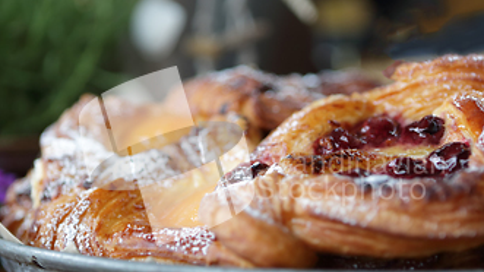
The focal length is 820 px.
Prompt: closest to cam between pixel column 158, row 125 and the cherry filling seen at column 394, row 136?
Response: The cherry filling seen at column 394, row 136 sits closer.

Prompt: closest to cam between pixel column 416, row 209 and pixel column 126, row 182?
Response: Pixel column 416, row 209 sits closer.

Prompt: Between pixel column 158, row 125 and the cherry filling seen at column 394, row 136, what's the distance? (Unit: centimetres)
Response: Approximately 8.6 cm.

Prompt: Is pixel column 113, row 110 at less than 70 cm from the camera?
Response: yep

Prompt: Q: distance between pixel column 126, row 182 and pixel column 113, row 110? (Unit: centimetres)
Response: Best guess: 4.7 cm.

